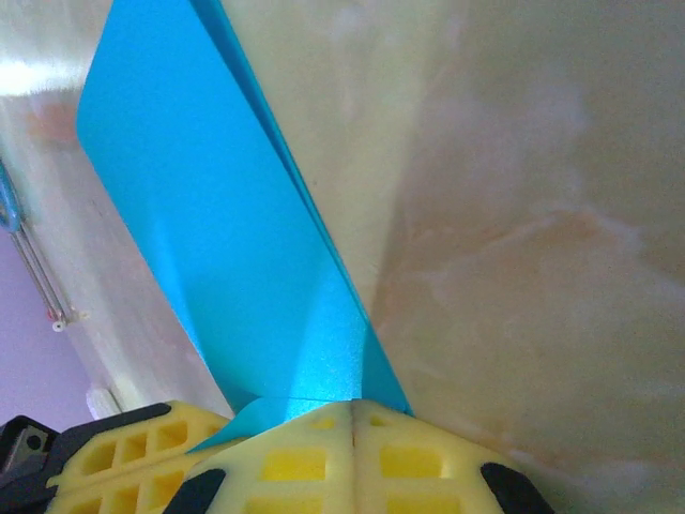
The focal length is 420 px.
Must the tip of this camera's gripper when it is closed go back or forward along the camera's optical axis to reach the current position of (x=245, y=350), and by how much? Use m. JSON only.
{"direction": "forward", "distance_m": 0.032}

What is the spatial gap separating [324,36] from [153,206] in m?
0.09

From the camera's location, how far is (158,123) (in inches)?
4.18

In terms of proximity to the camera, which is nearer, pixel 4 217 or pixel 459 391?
pixel 459 391

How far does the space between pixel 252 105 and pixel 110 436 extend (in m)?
0.13

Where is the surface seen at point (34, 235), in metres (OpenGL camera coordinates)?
(-0.309, 0.023, -0.410)

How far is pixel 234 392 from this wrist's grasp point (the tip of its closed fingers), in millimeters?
67

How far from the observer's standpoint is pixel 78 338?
49.3 cm

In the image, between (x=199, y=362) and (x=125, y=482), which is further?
(x=199, y=362)

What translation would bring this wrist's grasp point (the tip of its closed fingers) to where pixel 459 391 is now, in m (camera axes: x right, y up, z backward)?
(0.017, 0.014, 0.023)

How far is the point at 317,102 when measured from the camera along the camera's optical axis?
2.66 inches

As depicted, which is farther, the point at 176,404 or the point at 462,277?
the point at 176,404

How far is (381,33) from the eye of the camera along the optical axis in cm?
5.4

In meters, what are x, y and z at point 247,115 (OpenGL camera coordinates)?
(-0.019, 0.028, -0.080)

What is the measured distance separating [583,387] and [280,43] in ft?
0.22

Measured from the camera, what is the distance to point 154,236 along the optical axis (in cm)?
13.9

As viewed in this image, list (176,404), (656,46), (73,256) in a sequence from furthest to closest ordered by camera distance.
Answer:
(73,256), (176,404), (656,46)

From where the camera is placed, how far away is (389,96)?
0.06 metres

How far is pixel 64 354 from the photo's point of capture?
2.107 ft

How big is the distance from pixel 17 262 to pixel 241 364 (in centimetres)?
67.8

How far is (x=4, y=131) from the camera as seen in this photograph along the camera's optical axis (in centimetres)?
29.7

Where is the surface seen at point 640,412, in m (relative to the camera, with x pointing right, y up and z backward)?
(0.035, -0.018, -0.049)

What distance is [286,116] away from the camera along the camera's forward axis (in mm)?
74

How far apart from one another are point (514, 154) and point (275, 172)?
0.05 meters

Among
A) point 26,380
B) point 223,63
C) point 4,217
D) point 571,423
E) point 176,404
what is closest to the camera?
point 571,423

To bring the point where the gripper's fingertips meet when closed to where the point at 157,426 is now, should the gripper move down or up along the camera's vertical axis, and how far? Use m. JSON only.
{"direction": "down", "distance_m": 0.022}
